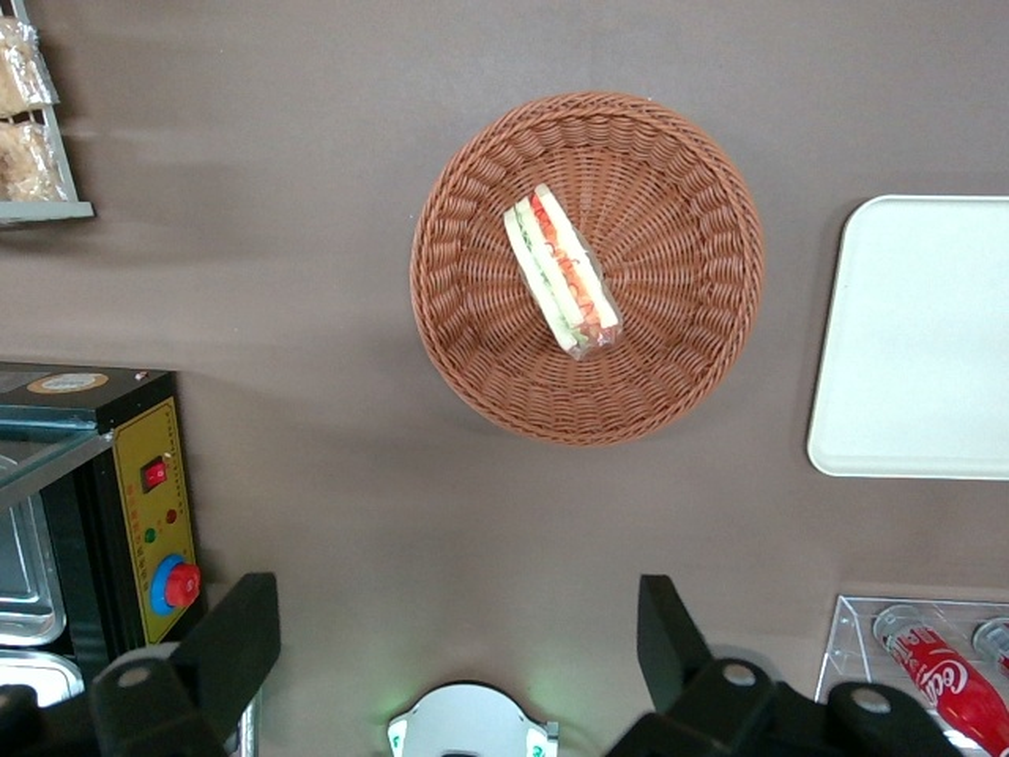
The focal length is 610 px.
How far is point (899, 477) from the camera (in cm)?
60.6
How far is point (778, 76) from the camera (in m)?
0.507
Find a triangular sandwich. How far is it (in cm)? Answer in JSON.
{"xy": [558, 272], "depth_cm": 47.0}
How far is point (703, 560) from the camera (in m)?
0.648
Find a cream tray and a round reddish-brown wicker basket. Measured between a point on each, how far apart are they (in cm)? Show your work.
Cream tray: at (923, 339), depth ≈ 56.6 cm
Round reddish-brown wicker basket: at (473, 316), depth ≈ 56.6 cm
Gap across the image ≈ 41.9 cm
Depth gap = 56.6 − 56.6 = 0.0 cm
Total distance = √(gap across the image² + depth gap²) = √(41.9² + 0.0²) = 41.9 cm
